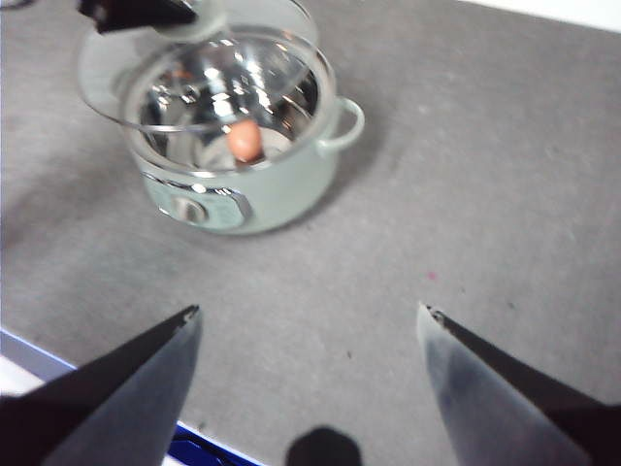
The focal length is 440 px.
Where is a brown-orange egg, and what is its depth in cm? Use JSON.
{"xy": [245, 140], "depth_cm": 51.3}
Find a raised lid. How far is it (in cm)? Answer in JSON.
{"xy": [184, 68], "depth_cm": 52.0}
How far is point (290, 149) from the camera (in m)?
0.439
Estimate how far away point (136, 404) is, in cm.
8.9
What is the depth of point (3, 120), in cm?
65.8
